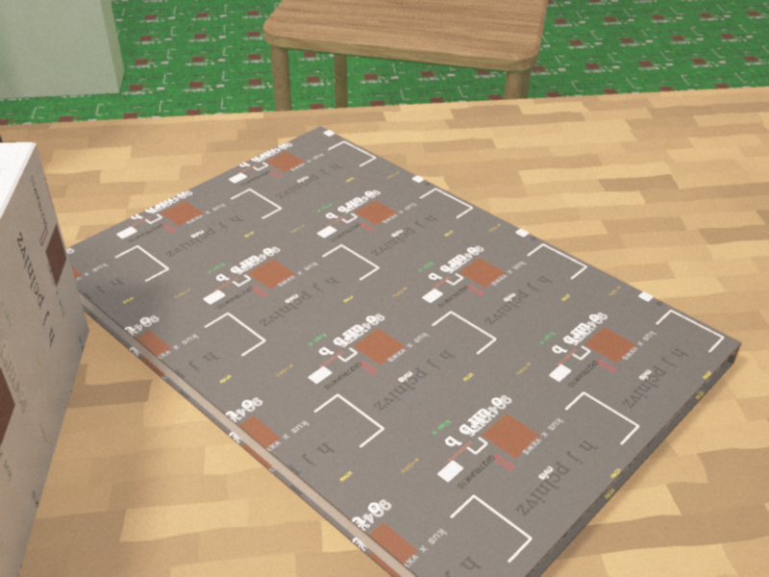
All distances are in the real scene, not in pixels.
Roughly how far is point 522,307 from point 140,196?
17.8 cm

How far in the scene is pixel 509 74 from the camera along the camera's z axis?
1.309 meters

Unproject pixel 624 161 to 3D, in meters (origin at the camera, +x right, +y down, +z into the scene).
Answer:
(0.113, -0.060, 0.405)

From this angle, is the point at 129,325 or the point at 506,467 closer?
the point at 506,467

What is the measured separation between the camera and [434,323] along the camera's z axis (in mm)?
300

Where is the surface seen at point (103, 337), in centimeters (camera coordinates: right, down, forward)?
(-10.1, 1.7, 30.8)

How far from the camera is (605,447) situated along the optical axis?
258 mm

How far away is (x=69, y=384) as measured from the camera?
0.285 meters

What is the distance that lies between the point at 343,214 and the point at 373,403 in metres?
0.104

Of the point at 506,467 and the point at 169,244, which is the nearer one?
the point at 506,467

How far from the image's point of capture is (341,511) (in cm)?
24.0

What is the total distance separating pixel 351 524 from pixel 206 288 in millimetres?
112

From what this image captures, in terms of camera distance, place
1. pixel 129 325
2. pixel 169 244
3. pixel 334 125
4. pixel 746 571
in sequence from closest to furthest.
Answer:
pixel 746 571, pixel 129 325, pixel 169 244, pixel 334 125

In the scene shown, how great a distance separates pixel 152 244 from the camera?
0.333 meters

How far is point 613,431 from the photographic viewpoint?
0.263 m

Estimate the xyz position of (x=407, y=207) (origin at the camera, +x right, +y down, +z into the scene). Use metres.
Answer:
(0.009, -0.034, 0.354)

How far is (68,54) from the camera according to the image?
2064 mm

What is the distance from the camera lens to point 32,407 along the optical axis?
249mm

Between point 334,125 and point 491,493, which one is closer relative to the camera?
point 491,493

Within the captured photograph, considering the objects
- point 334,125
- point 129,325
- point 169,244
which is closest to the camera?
point 129,325

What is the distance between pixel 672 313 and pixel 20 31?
205.4 centimetres

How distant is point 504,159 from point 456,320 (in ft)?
0.428

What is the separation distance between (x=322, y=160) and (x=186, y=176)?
6.4 centimetres
